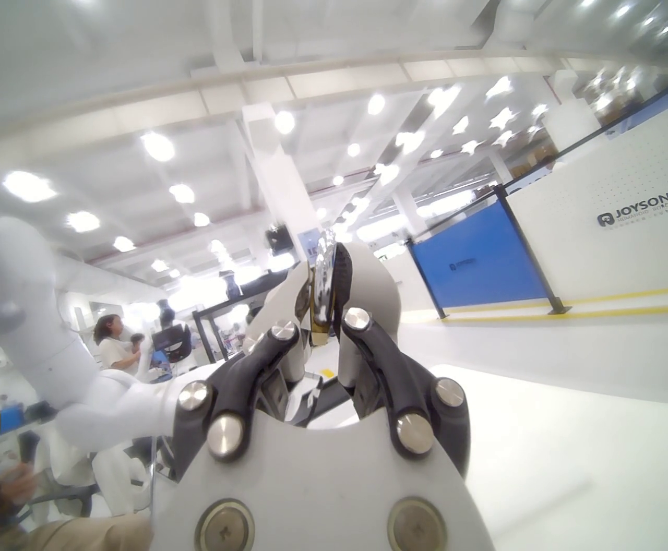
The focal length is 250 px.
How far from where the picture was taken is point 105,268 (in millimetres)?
5509

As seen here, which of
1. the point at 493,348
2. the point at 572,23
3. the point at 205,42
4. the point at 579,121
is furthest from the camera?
the point at 579,121

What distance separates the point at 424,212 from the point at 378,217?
125.1 cm

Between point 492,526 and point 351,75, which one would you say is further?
point 351,75

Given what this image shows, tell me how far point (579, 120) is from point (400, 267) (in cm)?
550.3

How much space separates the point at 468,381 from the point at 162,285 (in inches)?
296.22

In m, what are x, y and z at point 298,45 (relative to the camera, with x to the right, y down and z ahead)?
(-0.373, -2.977, 3.238)

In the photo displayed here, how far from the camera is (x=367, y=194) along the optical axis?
643.0 cm

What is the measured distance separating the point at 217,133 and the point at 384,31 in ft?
9.435

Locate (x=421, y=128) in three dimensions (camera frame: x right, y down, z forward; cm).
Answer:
(196.9, -284.8, 507.0)

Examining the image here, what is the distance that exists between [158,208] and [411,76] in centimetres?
489.5

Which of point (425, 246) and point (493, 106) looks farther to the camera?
point (493, 106)

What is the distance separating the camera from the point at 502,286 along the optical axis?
248.8 centimetres

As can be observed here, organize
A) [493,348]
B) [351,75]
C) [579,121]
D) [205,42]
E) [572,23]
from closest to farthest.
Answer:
[493,348], [205,42], [351,75], [572,23], [579,121]

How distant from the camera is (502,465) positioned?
321 mm

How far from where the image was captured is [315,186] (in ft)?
19.192

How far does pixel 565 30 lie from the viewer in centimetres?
423.3

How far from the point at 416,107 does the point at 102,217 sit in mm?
6202

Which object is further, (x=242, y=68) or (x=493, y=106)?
(x=493, y=106)

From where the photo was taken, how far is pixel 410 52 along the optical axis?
3.867 metres

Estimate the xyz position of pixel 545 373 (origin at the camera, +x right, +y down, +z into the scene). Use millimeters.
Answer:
(1293, 632, 1392)

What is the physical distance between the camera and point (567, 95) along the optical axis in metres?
5.236

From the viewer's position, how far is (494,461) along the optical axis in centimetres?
33.3
